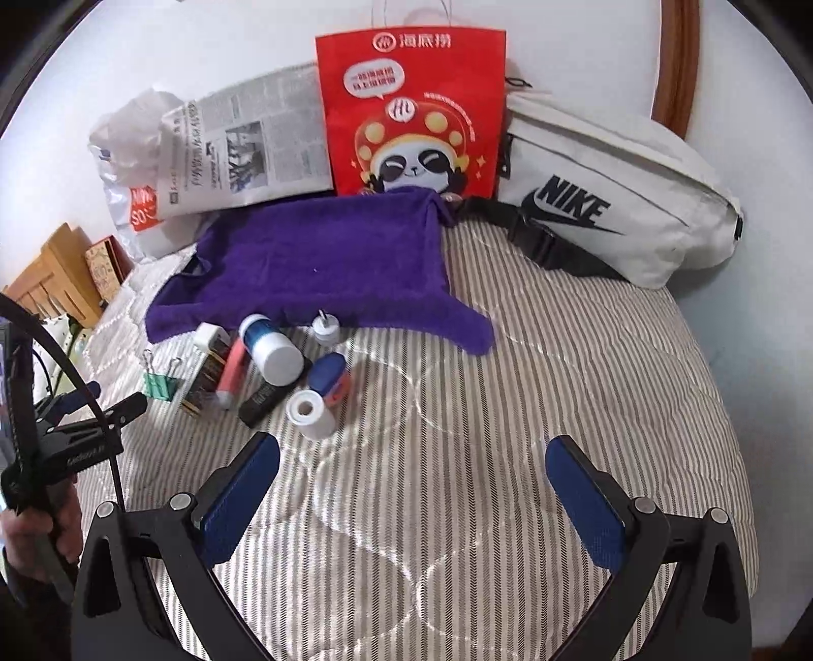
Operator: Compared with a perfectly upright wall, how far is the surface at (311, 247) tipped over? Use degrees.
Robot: 89
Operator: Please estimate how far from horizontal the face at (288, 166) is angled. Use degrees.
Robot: 77
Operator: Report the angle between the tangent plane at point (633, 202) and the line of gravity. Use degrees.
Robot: 11
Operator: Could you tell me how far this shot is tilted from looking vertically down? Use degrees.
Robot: 41
